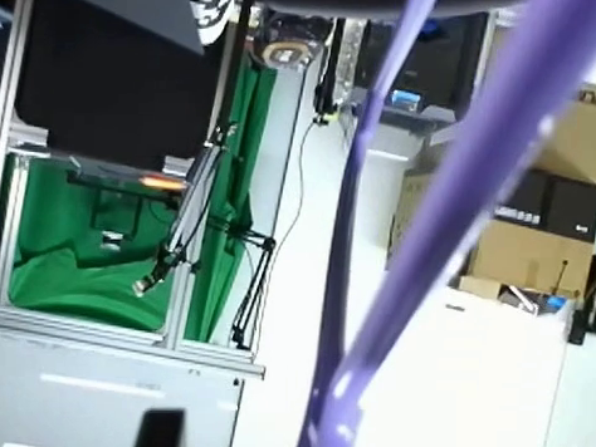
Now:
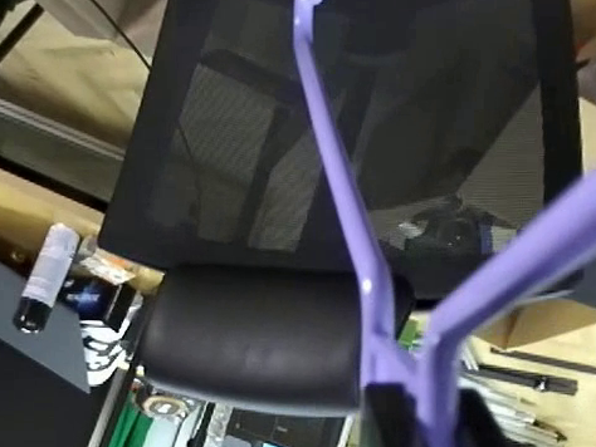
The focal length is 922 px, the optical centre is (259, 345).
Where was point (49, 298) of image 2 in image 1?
out of view
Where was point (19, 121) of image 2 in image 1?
out of view
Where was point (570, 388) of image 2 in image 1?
out of view
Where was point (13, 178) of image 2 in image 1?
out of view
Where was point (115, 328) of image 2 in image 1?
out of view
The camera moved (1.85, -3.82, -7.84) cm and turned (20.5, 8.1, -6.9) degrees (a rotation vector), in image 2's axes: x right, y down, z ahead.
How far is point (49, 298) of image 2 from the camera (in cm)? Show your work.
Match in image 1: out of view, so can't triangulate
Estimated depth ≈ 148.8 cm
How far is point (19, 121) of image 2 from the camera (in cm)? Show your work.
Match in image 1: out of view, so can't triangulate
Estimated depth ≈ 293.9 cm
